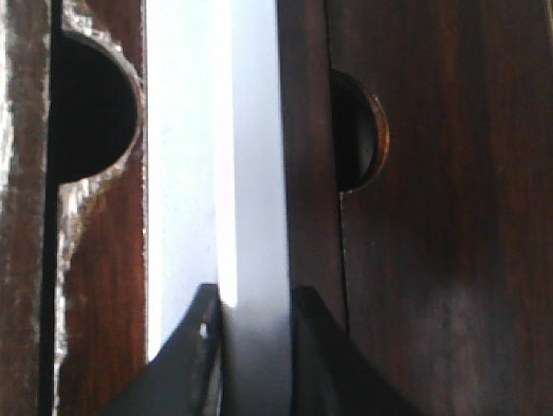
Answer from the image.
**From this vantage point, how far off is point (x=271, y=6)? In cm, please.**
11 cm

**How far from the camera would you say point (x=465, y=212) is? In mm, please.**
180 mm

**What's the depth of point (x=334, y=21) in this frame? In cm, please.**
17 cm

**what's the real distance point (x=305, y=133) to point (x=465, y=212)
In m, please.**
0.06 m

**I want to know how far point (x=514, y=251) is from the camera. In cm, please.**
19 cm

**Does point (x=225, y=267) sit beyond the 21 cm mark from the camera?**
No

